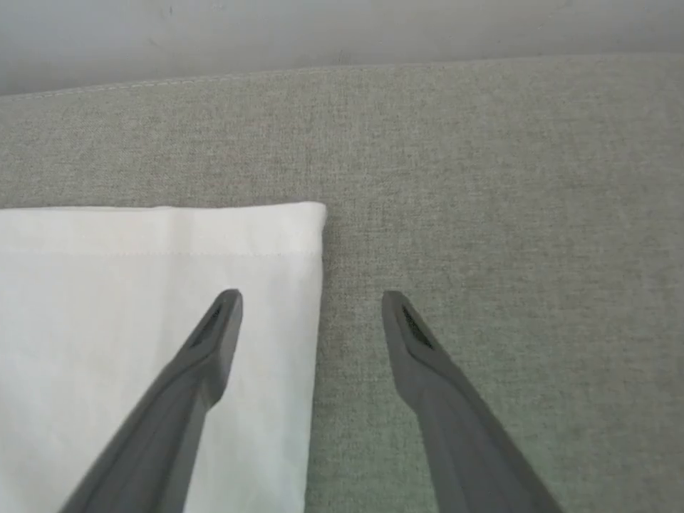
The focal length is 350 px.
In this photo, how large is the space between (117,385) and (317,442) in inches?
2.91

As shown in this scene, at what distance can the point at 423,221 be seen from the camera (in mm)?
140

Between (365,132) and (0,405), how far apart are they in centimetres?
17.8

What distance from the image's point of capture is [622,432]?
12.2cm

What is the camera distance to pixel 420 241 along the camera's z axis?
138 millimetres

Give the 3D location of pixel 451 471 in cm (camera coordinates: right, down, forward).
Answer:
(1.9, 3.9, 6.4)

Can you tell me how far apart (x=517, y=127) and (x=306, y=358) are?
129mm

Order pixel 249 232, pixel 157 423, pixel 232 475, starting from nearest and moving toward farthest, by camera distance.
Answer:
pixel 157 423
pixel 232 475
pixel 249 232

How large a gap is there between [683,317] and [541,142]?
0.083m

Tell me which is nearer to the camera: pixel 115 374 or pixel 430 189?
pixel 115 374

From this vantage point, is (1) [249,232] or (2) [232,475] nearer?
(2) [232,475]

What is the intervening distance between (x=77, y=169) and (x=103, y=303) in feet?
0.222

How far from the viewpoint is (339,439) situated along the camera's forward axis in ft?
0.391

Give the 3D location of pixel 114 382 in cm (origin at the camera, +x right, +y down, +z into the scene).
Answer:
(-8.2, 4.5, 11.9)

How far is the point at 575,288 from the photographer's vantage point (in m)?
0.134

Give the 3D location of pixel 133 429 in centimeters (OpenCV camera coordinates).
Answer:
(-3.8, 3.2, 6.1)

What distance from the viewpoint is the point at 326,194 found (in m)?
0.143

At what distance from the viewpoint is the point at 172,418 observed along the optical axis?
0.066 meters

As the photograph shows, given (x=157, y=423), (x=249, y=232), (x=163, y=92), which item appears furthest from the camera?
(x=163, y=92)

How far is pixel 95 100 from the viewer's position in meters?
0.164

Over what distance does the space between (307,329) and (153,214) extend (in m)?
0.079

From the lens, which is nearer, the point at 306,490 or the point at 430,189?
the point at 306,490

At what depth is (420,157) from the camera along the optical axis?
149 millimetres
